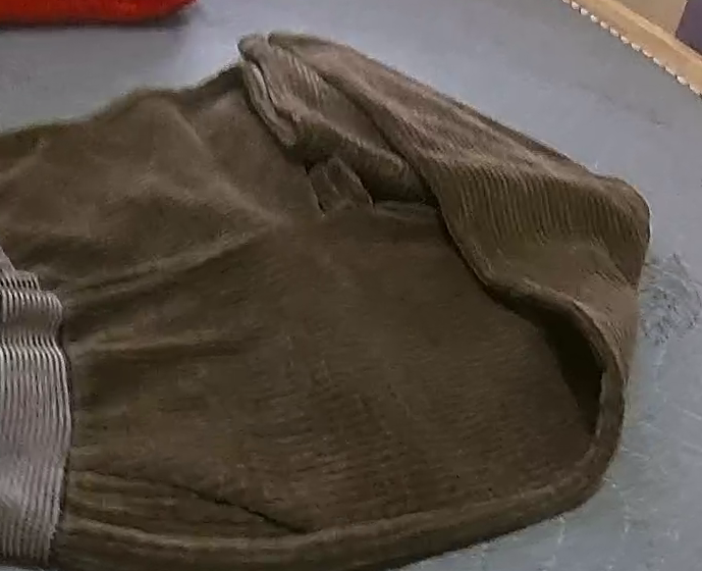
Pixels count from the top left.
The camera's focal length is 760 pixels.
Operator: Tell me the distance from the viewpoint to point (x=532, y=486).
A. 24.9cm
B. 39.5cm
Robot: B
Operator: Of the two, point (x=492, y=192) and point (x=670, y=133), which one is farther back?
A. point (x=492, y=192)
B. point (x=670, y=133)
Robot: B
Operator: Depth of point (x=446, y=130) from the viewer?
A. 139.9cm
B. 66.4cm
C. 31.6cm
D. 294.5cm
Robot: B
